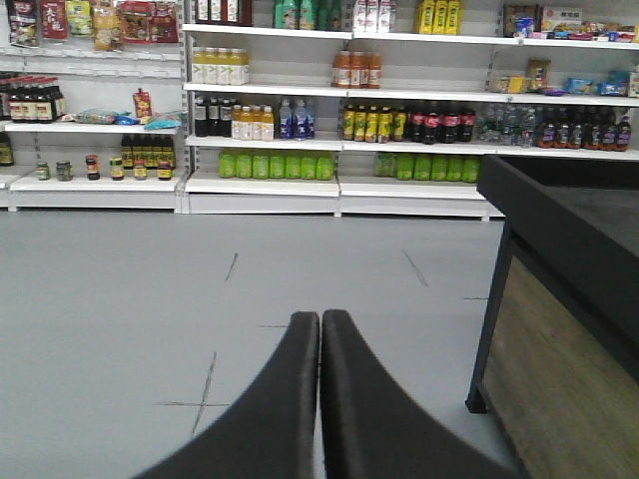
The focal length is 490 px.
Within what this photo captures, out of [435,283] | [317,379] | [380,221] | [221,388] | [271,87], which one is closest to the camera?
[317,379]

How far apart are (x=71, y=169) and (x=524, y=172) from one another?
2.549 meters

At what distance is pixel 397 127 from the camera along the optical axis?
2929 millimetres

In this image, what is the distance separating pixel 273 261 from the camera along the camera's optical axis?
2.297 meters

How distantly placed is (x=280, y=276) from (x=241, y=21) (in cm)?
140.5

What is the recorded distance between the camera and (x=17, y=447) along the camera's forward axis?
124.9 cm

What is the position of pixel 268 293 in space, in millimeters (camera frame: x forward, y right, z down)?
(2020, -194, 286)

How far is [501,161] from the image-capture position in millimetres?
1051

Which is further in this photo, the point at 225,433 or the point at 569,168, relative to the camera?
the point at 569,168

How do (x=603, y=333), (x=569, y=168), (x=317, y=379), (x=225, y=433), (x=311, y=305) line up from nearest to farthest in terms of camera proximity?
(x=225, y=433) < (x=317, y=379) < (x=603, y=333) < (x=569, y=168) < (x=311, y=305)

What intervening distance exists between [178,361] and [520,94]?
2353mm

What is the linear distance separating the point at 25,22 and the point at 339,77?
1.747m

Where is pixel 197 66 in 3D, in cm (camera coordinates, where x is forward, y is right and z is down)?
(262.7, -62.5, -83.6)

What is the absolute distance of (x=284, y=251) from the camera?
2407 mm

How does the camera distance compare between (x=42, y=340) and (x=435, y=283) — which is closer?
(x=42, y=340)

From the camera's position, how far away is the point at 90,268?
216.2 centimetres

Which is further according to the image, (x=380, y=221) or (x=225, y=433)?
(x=380, y=221)

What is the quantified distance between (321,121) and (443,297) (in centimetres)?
143.5

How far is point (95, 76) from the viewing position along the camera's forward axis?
2923 mm

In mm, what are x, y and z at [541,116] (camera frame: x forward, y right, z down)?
(2964, 1349, -645)

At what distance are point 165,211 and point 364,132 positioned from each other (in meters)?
1.242

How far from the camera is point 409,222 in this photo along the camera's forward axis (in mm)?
2925

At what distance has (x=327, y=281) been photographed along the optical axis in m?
2.201
